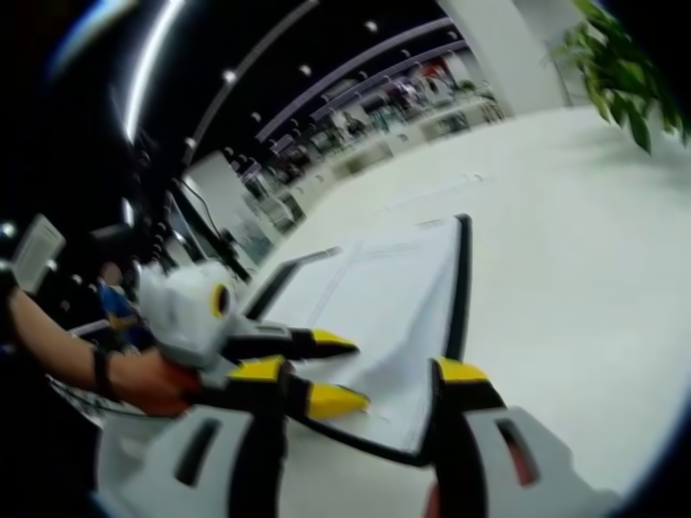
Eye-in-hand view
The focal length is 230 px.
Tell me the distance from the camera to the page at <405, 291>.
Around 25.6 centimetres

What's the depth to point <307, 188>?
Around 277.7 centimetres

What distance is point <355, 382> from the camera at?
Around 19.3 centimetres

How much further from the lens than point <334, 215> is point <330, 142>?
Around 440.7 centimetres

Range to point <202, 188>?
Around 363.0 centimetres

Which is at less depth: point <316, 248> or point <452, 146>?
Point <316, 248>

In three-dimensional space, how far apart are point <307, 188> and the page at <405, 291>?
Around 279.0 centimetres

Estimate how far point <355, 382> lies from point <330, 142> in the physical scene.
Around 587.0 centimetres

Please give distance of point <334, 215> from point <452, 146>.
Around 48.8 centimetres

